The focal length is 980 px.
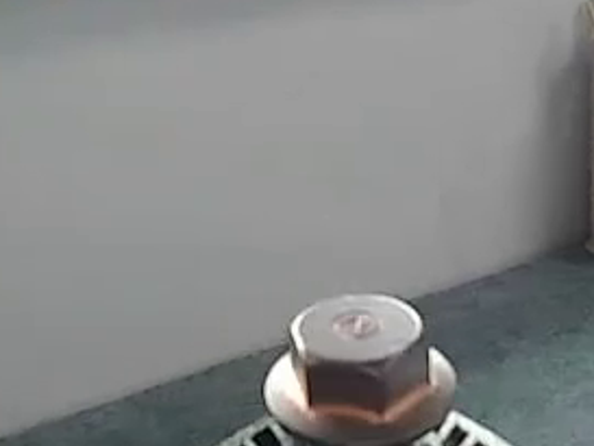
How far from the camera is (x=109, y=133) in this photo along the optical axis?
524 mm

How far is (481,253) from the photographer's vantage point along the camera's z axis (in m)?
0.693

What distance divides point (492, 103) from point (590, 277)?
146 mm

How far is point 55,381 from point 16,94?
0.159m

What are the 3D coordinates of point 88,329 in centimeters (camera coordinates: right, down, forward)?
(-11.5, 5.9, 55.0)

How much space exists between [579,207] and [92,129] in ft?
1.267

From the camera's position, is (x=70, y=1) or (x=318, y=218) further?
(x=318, y=218)

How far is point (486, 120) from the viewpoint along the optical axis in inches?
25.89

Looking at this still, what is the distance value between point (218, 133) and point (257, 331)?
13.0cm

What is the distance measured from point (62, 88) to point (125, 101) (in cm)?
3.4

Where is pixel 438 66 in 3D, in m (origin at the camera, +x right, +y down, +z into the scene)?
(0.090, -0.099, 0.623)

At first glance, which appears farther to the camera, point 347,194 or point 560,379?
point 347,194

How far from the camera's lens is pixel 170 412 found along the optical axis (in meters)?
0.553

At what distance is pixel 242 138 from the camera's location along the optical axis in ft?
1.855

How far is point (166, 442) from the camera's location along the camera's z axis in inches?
20.66

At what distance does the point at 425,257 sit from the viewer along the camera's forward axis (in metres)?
0.665

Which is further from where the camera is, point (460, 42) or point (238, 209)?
point (460, 42)

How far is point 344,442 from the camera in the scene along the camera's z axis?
0.114 meters

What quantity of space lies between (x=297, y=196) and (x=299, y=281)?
0.056 m

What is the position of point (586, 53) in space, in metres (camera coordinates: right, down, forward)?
(0.204, -0.120, 0.689)

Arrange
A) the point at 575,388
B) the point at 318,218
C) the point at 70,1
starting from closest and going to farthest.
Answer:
the point at 70,1 → the point at 575,388 → the point at 318,218

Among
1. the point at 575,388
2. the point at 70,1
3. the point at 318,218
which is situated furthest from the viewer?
the point at 318,218

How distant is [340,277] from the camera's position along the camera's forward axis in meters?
0.631
